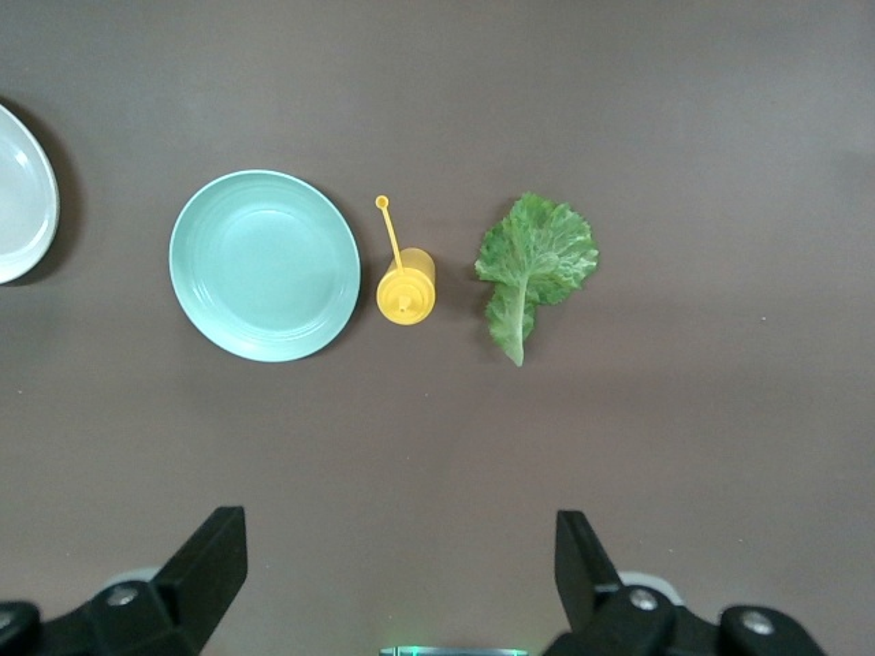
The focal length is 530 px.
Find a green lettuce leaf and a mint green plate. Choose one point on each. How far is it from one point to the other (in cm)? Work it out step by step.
Green lettuce leaf: at (539, 253), depth ≈ 54.5 cm
Mint green plate: at (265, 269), depth ≈ 56.5 cm
Offset across the image ≈ 28.9 cm
Depth offset = 56.5 − 54.5 = 2.0 cm
Distance = √(offset across the image² + depth offset²) = √(28.9² + 2.0²) = 29.0 cm
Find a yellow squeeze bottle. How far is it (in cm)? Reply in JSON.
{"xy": [405, 290], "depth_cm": 42.1}
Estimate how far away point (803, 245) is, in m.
0.55
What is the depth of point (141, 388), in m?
0.61
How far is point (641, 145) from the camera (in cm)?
53.1
